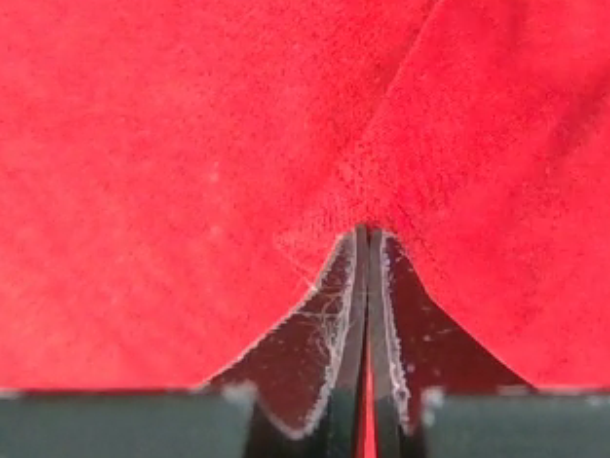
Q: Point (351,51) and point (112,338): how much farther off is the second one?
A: approx. 4.0 cm
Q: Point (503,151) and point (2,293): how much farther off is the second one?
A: approx. 3.2 cm
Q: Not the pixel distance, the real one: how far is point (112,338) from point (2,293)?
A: approx. 3.1 cm
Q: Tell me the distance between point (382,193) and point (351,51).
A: approx. 3.6 cm
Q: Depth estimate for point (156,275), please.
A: approx. 20.6 cm
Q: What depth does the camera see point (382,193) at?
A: approx. 18.6 cm
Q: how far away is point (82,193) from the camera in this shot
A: approx. 19.9 cm
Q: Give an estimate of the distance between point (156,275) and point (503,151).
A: approx. 9.5 cm
